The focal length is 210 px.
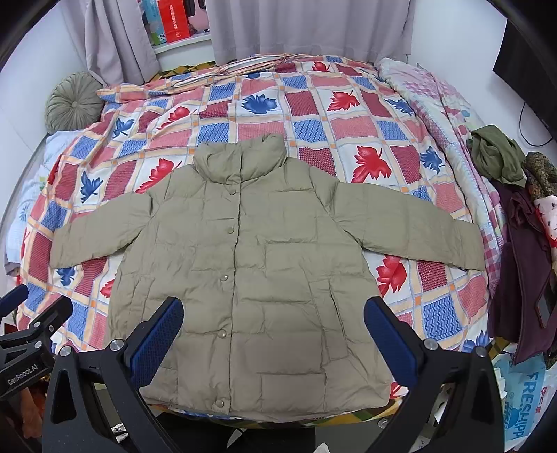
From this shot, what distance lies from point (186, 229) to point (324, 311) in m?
0.327

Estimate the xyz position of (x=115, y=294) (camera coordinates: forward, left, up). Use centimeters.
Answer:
(36.5, 34.4, -12.3)

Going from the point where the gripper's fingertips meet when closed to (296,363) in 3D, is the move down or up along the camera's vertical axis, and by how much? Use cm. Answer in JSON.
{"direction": "down", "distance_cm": 16.4}

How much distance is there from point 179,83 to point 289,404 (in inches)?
42.16

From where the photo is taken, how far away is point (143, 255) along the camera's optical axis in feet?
1.338

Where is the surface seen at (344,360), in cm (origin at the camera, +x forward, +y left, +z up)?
(30.4, -12.0, -20.4)

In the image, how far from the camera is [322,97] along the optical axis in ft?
2.055

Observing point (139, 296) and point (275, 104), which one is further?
point (275, 104)

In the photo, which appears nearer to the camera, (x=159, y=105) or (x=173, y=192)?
(x=173, y=192)

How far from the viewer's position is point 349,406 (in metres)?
0.253

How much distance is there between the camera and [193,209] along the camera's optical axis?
1.528ft

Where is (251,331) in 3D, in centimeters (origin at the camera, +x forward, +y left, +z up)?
(33.6, 3.6, -15.5)

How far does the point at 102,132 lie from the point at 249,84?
0.604 meters

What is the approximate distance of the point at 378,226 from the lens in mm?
404

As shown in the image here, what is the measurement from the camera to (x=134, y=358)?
62 millimetres

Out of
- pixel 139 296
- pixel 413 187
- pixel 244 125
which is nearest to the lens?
pixel 139 296

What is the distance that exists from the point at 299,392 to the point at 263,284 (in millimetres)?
200

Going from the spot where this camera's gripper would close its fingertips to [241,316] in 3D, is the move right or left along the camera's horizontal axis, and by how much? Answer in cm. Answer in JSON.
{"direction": "left", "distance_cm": 5.5}

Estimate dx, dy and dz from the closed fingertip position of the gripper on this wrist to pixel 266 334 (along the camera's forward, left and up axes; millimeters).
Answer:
(203, 12, -122)

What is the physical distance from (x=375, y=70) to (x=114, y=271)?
138.5cm

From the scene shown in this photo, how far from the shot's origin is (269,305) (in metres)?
0.358

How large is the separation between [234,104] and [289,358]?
27.82 inches

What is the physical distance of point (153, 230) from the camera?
43.5 centimetres

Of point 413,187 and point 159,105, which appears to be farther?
point 159,105

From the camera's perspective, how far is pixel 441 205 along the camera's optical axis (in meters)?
0.435

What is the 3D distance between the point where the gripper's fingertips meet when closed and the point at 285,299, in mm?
244

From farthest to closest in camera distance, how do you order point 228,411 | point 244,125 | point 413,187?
point 244,125 → point 413,187 → point 228,411
